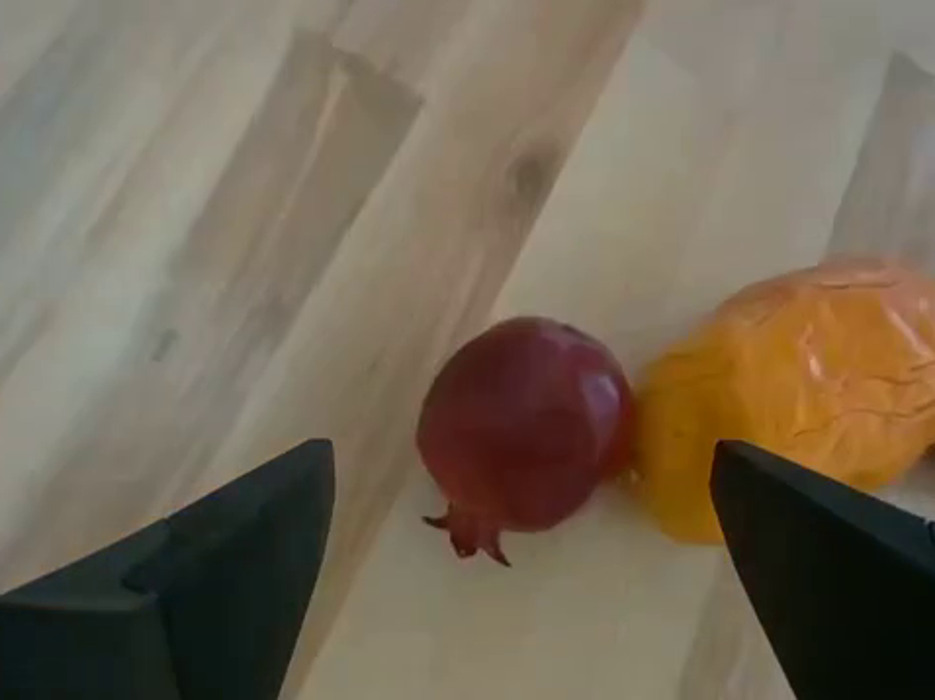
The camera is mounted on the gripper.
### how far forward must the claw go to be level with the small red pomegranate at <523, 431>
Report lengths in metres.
0.018 metres.

